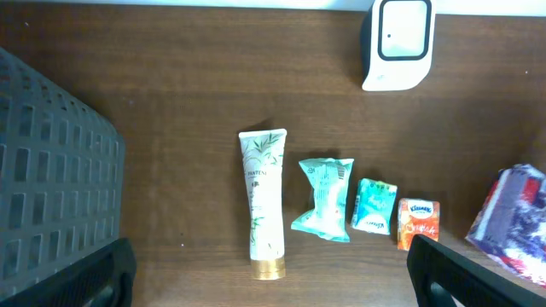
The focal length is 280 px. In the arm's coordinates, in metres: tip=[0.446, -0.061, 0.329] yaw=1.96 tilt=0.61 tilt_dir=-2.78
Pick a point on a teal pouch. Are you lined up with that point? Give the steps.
Teal pouch: at (321, 222)
Going straight down, the gripper lands at: (267, 209)
Offset right in the picture ~ 0.074 m
Offset up in the picture ~ -0.016 m
Picture right, in the arm's axes = (cos(yaw), sin(yaw)) = (cos(1.96), sin(1.96)) = (-0.379, 0.925)
Picture up, in the arm's axes = (-sin(yaw), cos(yaw)) = (-0.925, -0.379)
Move = offset right * picture right + offset up * picture up = 0.074 * (-0.379, 0.925) + (-0.016) * (-0.925, -0.379) = (-0.013, 0.075) m
Goal = tip + move = (0.446, -0.061) + (-0.013, 0.075) = (0.433, 0.014) m
Length of the move = sqrt((-0.013)**2 + 0.075**2) = 0.076 m
Lined up (within 0.02 m)? 0.076 >= 0.02, so no
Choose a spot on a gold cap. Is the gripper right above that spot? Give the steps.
Gold cap: at (268, 269)
Going straight down, the gripper lands at: (267, 209)
Offset right in the picture ~ 0.002 m
Offset up in the picture ~ -0.080 m
Picture right, in the arm's axes = (cos(yaw), sin(yaw)) = (cos(1.96), sin(1.96)) = (-0.379, 0.925)
Picture up, in the arm's axes = (-sin(yaw), cos(yaw)) = (-0.925, -0.379)
Move = offset right * picture right + offset up * picture up = 0.002 * (-0.379, 0.925) + (-0.080) * (-0.925, -0.379) = (0.073, 0.032) m
Goal = tip + move = (0.446, -0.061) + (0.073, 0.032) = (0.519, -0.029) m
Length of the move = sqrt(0.073**2 + 0.032**2) = 0.080 m
Lined up (within 0.02 m)? 0.080 >= 0.02, so no
